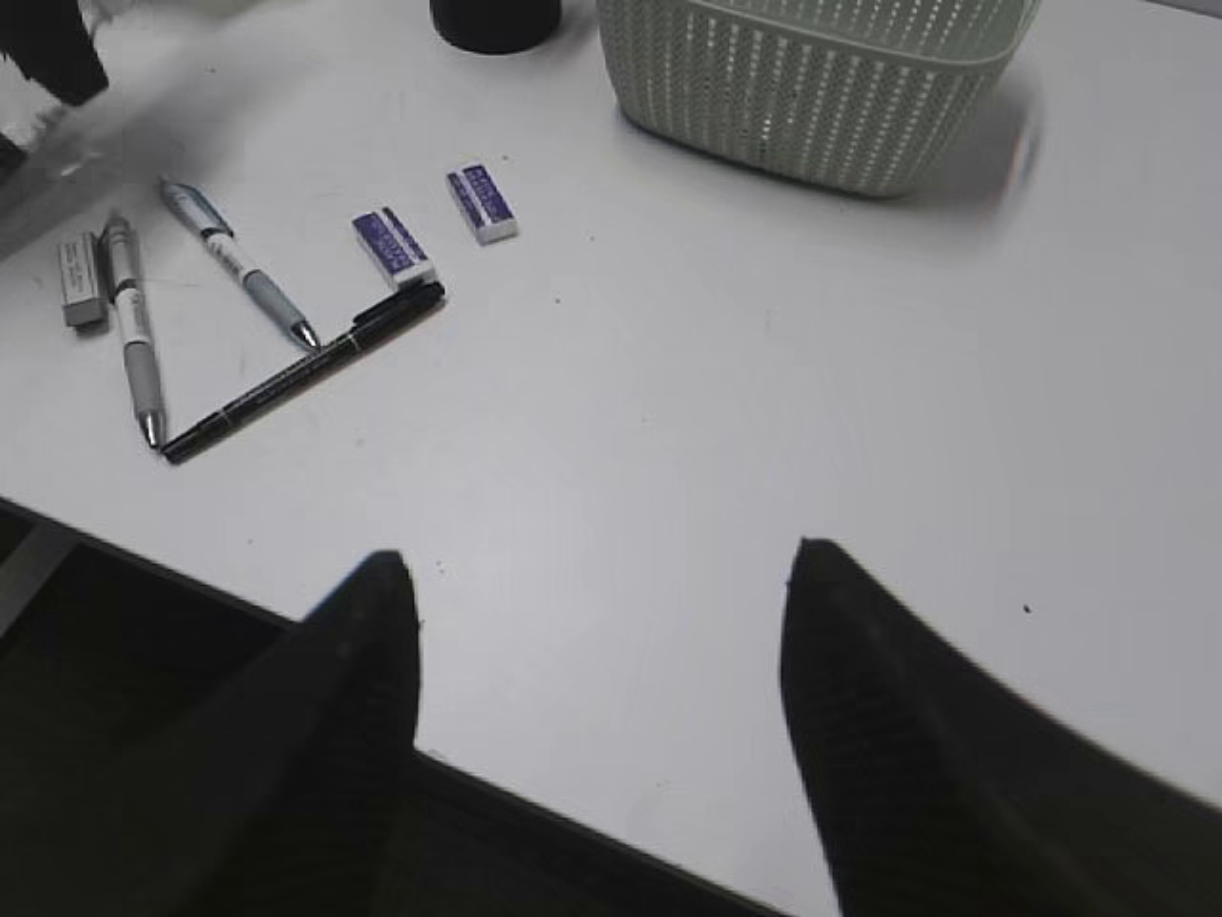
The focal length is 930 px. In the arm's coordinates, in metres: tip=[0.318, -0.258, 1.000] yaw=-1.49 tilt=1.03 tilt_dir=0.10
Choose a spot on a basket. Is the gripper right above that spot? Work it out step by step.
Basket: pixel (842, 94)
Spot straight below the gripper: (619, 893)
Gap right in the picture ≈ 0.110 m
Gap up in the picture ≈ 0.316 m
Picture right, in the arm's axes = (cos(yaw), sin(yaw)) = (cos(-1.49), sin(-1.49)) = (0.081, -0.997)
Picture up, in the arm's axes = (-sin(yaw), cos(yaw)) = (0.997, 0.081)
Move = gap right × picture right + gap up × picture up = 0.110 × (0.081, -0.997) + 0.316 × (0.997, 0.081) = (0.324, -0.084) m
Goal = tip + move = (0.318, -0.258) + (0.324, -0.084) = (0.642, -0.342) m
Length of the move = √(0.324² + (-0.084)²) = 0.335 m
Lined up (within 0.02 m)? 0.335 ≥ 0.02, so no
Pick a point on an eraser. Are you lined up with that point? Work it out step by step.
Eraser: pixel (478, 195)
Spot straight below the gripper: (619, 893)
Gap right in the picture ≈ -0.062 m
Gap up in the picture ≈ 0.309 m
Picture right, in the arm's axes = (cos(yaw), sin(yaw)) = (cos(-1.49), sin(-1.49)) = (0.081, -0.997)
Picture up, in the arm's axes = (-sin(yaw), cos(yaw)) = (0.997, 0.081)
Move = gap right × picture right + gap up × picture up = -0.062 × (0.081, -0.997) + 0.309 × (0.997, 0.081) = (0.303, 0.087) m
Goal = tip + move = (0.318, -0.258) + (0.303, 0.087) = (0.621, -0.171) m
Length of the move = √(0.303² + 0.087²) = 0.315 m
Lined up (within 0.02 m)? 0.315 ≥ 0.02, so no
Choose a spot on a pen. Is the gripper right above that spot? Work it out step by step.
Pen: pixel (188, 205)
Spot straight below the gripper: (619, 893)
Gap right in the picture ≈ -0.201 m
Gap up in the picture ≈ 0.302 m
Picture right, in the arm's axes = (cos(yaw), sin(yaw)) = (cos(-1.49), sin(-1.49)) = (0.081, -0.997)
Picture up, in the arm's axes = (-sin(yaw), cos(yaw)) = (0.997, 0.081)
Move = gap right × picture right + gap up × picture up = -0.201 × (0.081, -0.997) + 0.302 × (0.997, 0.081) = (0.285, 0.225) m
Goal = tip + move = (0.318, -0.258) + (0.285, 0.225) = (0.603, -0.033) m
Length of the move = √(0.285² + 0.225²) = 0.363 m
Lined up (within 0.02 m)? 0.363 ≥ 0.02, so no
